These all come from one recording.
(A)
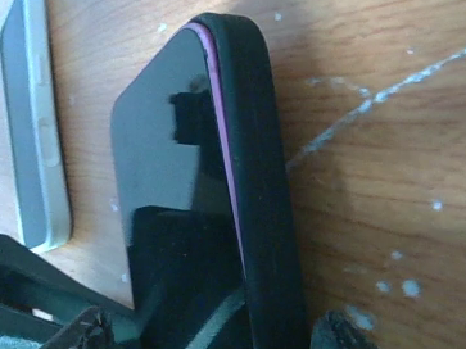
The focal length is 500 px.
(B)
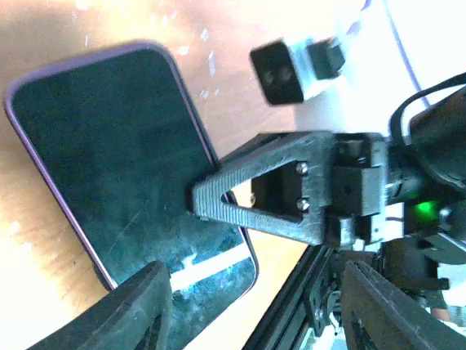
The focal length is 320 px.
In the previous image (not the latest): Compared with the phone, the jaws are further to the right in the image.
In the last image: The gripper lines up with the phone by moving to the left.
